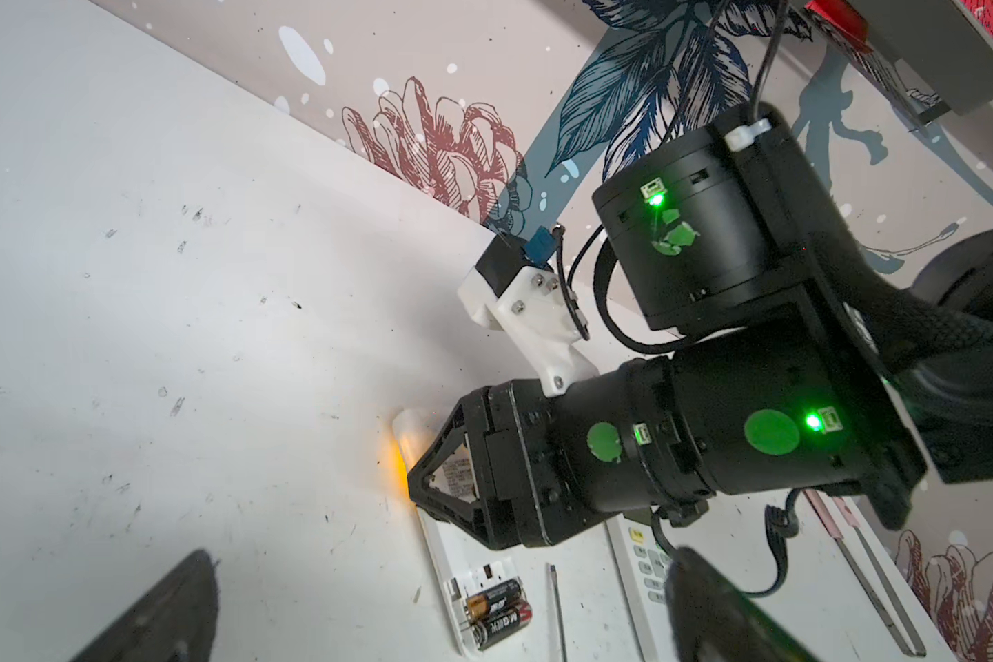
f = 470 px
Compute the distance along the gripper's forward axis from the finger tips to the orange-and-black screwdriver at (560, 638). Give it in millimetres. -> approx. 101 millimetres
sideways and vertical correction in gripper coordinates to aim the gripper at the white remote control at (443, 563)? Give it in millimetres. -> 5 millimetres to the right, 147 millimetres down
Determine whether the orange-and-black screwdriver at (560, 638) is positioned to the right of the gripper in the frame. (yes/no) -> yes
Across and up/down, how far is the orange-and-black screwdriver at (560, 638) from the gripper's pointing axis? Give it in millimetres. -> 74 millimetres to the right, 202 millimetres down
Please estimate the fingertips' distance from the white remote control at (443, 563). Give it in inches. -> approx. 7.2 inches
